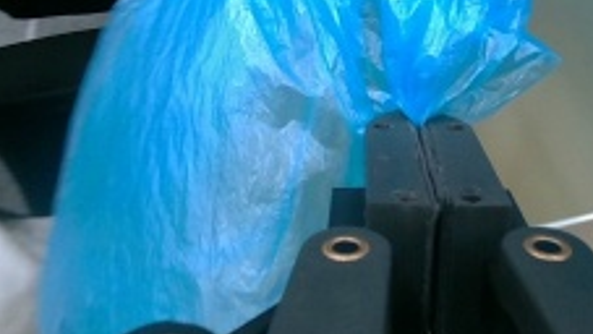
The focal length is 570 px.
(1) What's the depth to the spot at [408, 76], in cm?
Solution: 13.4 cm
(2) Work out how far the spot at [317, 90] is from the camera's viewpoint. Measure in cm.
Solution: 14.7 cm
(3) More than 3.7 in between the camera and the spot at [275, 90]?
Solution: yes
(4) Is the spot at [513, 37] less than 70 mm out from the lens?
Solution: no
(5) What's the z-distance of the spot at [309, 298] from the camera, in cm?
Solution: 6.6 cm
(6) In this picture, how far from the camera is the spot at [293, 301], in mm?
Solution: 66 mm
